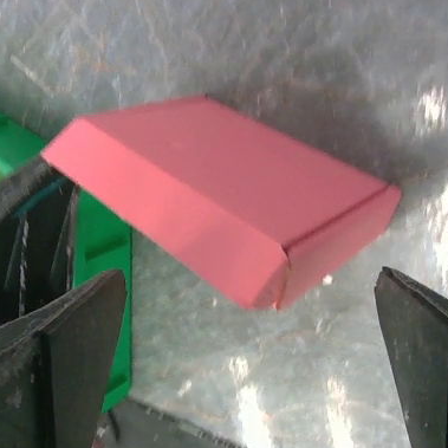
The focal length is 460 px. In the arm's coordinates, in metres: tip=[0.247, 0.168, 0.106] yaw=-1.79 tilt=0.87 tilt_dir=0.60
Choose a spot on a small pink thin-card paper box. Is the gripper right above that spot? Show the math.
Small pink thin-card paper box: pixel (264, 214)
Where the gripper would land: (263, 272)
Offset right in the picture ≈ -0.012 m
Offset up in the picture ≈ 0.014 m
Picture right, in the arm's axes = (cos(yaw), sin(yaw)) = (cos(-1.79), sin(-1.79)) = (-0.217, -0.976)
Picture up, in the arm's axes = (-sin(yaw), cos(yaw)) = (0.976, -0.217)
Move = offset right × picture right + offset up × picture up = -0.012 × (-0.217, -0.976) + 0.014 × (0.976, -0.217) = (0.016, 0.009) m
Target = tip + move = (0.247, 0.168) + (0.016, 0.009) = (0.263, 0.177) m
Distance to move = √(0.016² + 0.009²) = 0.018 m
Lined up (within 0.02 m)? 0.018 < 0.02, so yes
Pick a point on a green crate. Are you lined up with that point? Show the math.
Green crate: pixel (12, 141)
Where the gripper would land: (263, 272)
Offset right in the picture ≈ -0.314 m
Offset up in the picture ≈ 0.007 m
Picture right, in the arm's axes = (cos(yaw), sin(yaw)) = (cos(-1.79), sin(-1.79)) = (-0.217, -0.976)
Picture up, in the arm's axes = (-sin(yaw), cos(yaw)) = (0.976, -0.217)
Move = offset right × picture right + offset up × picture up = -0.314 × (-0.217, -0.976) + 0.007 × (0.976, -0.217) = (0.075, 0.305) m
Target = tip + move = (0.247, 0.168) + (0.075, 0.305) = (0.322, 0.473) m
Distance to move = √(0.075² + 0.305²) = 0.314 m
Lined up (within 0.02 m)? 0.314 ≥ 0.02, so no
